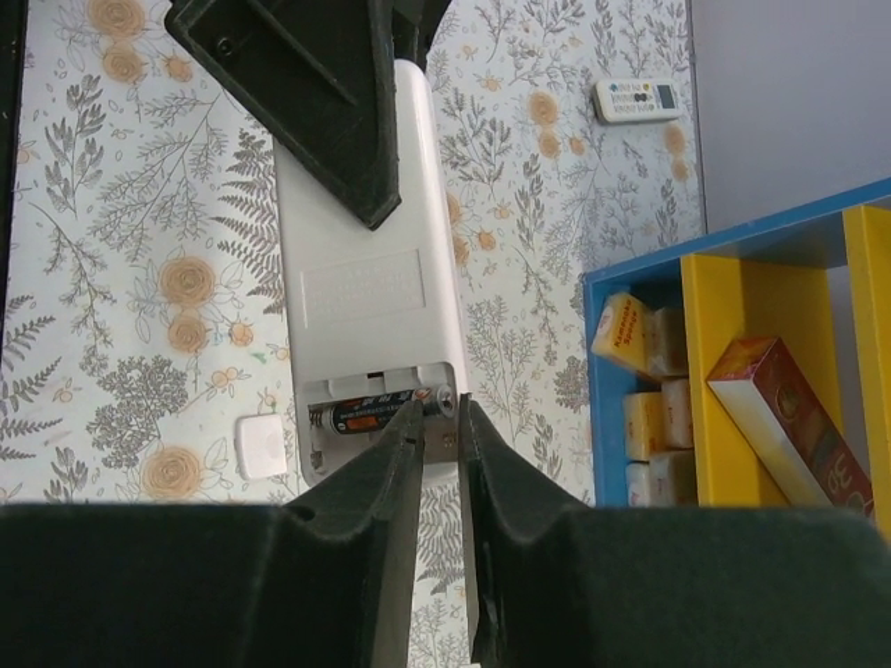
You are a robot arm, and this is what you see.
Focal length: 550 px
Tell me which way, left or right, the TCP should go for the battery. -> left
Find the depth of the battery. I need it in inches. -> 6.4 inches
